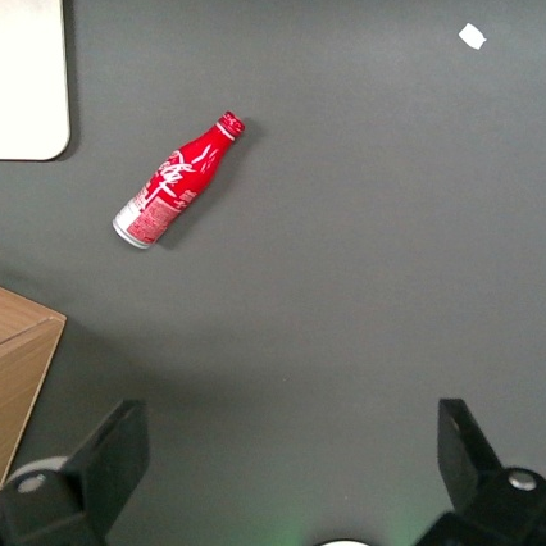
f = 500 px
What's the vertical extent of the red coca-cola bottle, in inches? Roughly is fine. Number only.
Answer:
2
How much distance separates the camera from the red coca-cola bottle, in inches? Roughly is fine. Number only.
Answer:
22
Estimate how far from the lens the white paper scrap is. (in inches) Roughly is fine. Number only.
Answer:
22
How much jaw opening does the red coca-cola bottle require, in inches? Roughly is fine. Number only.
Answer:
2
